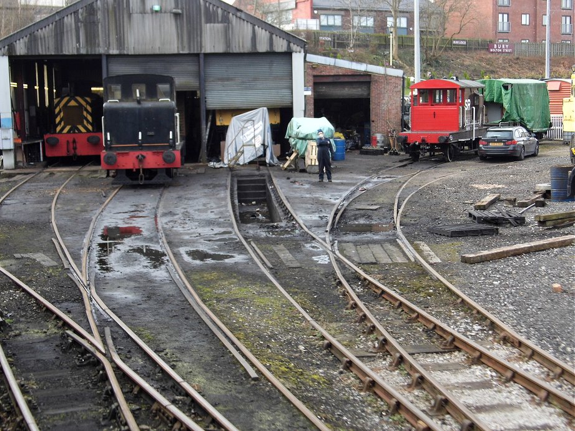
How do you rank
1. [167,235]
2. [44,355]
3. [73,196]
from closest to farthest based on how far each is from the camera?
[44,355] < [167,235] < [73,196]

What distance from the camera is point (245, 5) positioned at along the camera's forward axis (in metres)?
70.7

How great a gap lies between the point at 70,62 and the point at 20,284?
2328cm

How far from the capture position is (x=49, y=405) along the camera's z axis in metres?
6.72

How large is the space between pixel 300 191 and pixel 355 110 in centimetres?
1851

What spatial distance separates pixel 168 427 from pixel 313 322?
3166 mm

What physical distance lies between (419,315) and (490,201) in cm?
867

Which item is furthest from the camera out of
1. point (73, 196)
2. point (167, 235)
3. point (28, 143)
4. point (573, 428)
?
point (28, 143)

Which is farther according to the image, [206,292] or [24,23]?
[24,23]

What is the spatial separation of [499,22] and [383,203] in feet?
177

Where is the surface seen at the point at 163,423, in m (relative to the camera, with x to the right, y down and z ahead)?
(-1.08, 1.83, 6.30)

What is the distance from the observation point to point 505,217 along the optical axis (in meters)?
15.2

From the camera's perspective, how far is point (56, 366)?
7694mm

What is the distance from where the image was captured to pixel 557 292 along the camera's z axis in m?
10.1

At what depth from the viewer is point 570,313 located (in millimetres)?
9220

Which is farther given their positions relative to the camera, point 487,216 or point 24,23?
point 24,23

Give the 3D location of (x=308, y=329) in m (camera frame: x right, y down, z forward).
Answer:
(0.26, 1.43, 9.01)

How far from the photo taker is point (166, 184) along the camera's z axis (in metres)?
22.6

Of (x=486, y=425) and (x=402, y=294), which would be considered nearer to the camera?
(x=486, y=425)

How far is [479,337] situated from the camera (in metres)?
8.52

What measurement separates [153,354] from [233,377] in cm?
102

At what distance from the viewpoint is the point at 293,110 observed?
28688 mm

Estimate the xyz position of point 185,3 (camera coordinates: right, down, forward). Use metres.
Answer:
(-3.83, -7.94, 26.92)
